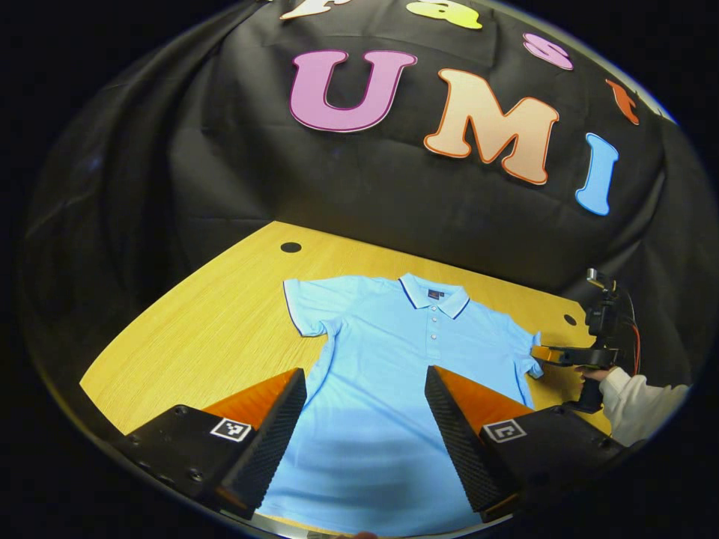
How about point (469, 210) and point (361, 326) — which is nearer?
point (361, 326)

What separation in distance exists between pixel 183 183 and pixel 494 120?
0.92 metres

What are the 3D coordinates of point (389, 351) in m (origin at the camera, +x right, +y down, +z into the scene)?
(0.045, 0.143, 0.346)

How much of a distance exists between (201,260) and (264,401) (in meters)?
0.84

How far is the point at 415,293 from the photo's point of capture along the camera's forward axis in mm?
502

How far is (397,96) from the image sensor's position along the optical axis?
414 mm

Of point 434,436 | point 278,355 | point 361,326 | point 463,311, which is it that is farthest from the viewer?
point 463,311

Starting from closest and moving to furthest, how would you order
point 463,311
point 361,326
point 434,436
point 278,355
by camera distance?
point 434,436 < point 278,355 < point 361,326 < point 463,311

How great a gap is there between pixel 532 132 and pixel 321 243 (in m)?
0.66

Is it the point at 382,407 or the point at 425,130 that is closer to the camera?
the point at 382,407

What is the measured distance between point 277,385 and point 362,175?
0.56m

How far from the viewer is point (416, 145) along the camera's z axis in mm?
482

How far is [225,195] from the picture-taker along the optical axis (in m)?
0.61

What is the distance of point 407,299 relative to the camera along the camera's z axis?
48.4 cm

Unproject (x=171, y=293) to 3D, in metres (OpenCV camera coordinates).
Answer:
(-0.359, 0.047, 0.350)

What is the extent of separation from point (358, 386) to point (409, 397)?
2.76 inches

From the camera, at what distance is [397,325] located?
41.0 centimetres

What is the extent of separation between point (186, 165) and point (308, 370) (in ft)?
2.52

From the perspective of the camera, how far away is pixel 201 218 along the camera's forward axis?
2.128ft

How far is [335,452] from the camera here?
0.625 feet

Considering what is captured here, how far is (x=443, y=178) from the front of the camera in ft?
1.69

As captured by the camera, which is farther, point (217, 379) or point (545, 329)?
point (545, 329)

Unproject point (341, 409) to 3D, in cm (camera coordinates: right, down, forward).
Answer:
(-2.4, 19.3, 24.7)
